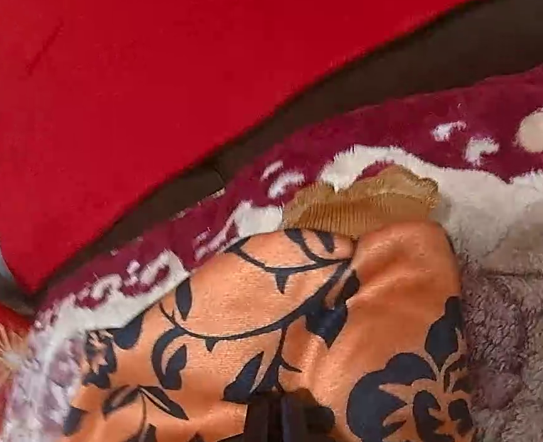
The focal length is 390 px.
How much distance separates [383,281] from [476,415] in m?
0.050

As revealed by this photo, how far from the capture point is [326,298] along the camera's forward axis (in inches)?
4.81

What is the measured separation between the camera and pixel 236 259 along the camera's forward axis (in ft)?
0.466

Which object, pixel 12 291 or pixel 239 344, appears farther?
pixel 12 291

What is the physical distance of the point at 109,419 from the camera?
139 mm

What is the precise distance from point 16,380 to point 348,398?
22.94 inches

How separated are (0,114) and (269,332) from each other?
560mm

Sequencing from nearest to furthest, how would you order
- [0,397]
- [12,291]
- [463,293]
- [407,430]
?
1. [407,430]
2. [463,293]
3. [0,397]
4. [12,291]

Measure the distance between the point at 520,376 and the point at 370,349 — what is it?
0.148 ft

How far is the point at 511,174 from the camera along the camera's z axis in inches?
4.86

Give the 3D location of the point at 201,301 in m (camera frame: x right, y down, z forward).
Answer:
(-0.027, 0.030, 0.143)

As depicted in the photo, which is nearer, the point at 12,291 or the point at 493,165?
the point at 493,165

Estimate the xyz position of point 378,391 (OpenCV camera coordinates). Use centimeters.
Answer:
(3.0, 4.6, 9.6)

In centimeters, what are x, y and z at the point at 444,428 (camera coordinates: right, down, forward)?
(4.6, 5.2, 8.2)

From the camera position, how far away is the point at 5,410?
457mm

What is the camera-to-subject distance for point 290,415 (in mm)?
97

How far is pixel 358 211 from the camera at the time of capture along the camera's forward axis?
14.7 cm

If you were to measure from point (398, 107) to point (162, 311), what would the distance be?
0.155 m

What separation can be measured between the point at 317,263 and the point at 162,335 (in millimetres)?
70

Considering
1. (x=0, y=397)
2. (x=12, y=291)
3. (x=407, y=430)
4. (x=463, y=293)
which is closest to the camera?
(x=407, y=430)

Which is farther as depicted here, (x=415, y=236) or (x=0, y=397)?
(x=0, y=397)

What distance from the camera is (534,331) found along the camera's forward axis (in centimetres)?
8.7

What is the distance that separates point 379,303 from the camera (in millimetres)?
111
